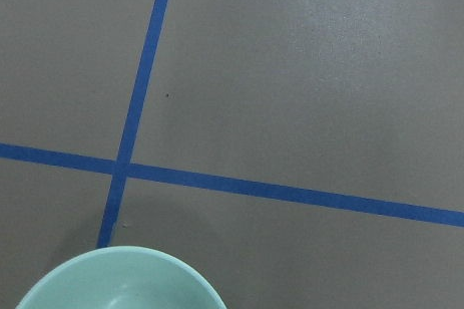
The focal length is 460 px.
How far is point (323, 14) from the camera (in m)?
0.360
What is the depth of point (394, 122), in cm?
34.2
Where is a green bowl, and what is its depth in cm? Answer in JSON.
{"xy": [112, 298], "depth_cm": 30.1}
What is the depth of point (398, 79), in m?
0.350
